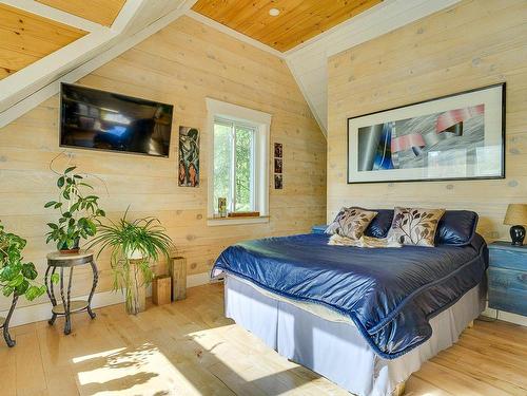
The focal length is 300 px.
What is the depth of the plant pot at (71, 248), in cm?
263.3
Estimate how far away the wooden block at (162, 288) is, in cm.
319.8
